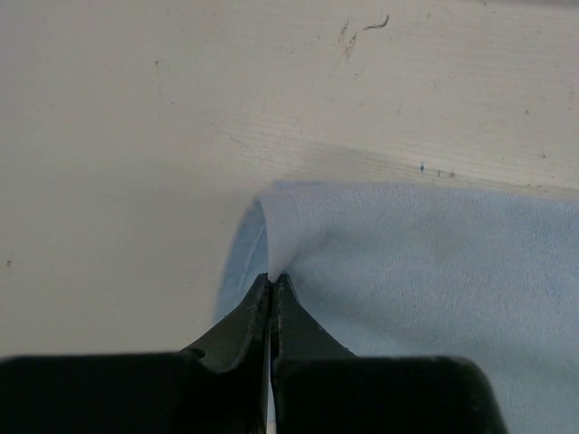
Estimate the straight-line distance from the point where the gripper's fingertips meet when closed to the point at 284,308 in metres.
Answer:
0.047

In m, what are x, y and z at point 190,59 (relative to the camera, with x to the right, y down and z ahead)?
(-0.068, -0.104, 0.227)

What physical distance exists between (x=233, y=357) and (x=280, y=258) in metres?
0.107

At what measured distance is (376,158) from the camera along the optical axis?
217 mm

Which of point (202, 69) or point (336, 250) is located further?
point (202, 69)

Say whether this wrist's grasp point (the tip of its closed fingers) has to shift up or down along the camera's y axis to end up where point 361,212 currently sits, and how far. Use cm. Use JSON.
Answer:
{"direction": "up", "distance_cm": 2.8}

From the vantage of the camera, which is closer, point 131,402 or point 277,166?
point 131,402

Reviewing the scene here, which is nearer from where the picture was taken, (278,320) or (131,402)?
(131,402)

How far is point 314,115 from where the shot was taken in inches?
8.67

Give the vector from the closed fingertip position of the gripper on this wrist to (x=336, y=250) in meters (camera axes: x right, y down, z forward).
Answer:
(0.031, -0.007, 0.047)

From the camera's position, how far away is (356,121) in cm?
21.7

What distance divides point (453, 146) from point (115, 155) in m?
0.220

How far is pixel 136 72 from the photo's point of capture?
233 millimetres

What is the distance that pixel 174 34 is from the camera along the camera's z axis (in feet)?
0.746

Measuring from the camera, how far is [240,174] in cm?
22.9

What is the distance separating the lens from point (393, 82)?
21.2cm

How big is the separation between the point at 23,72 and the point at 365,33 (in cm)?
23.5

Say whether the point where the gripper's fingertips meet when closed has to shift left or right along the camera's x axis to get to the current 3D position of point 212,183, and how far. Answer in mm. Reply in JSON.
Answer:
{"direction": "left", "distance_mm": 47}

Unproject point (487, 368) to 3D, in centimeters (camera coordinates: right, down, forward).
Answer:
(11.2, 8.7, 20.4)

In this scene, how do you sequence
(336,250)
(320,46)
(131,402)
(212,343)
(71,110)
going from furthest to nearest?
(71,110) > (320,46) > (336,250) > (212,343) > (131,402)

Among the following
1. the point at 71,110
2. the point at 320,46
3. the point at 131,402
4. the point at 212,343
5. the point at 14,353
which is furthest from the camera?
the point at 14,353

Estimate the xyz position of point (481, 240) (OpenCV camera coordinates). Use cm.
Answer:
(10.7, 1.2, 20.1)

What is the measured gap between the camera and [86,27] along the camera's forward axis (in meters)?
0.235

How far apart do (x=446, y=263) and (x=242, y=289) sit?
0.125 m

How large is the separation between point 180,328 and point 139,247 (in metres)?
0.063

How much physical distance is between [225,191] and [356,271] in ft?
0.325

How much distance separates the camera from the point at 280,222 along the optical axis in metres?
0.179
